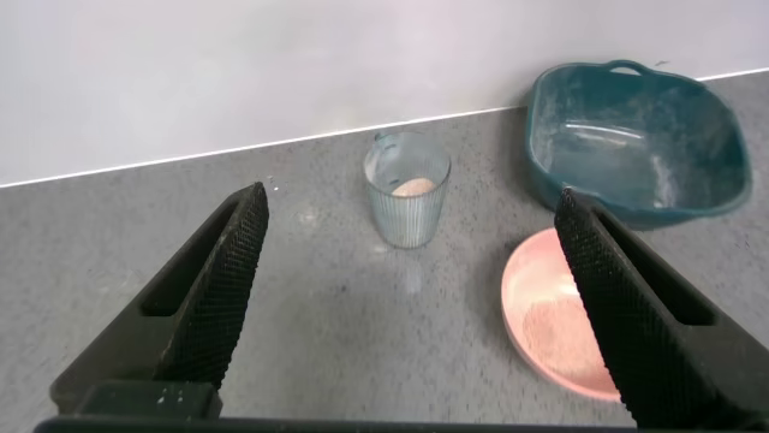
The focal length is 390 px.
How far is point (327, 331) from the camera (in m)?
0.389
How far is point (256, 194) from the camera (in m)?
0.112
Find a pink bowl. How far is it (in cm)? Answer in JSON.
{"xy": [546, 316], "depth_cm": 37.3}
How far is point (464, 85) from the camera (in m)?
0.512
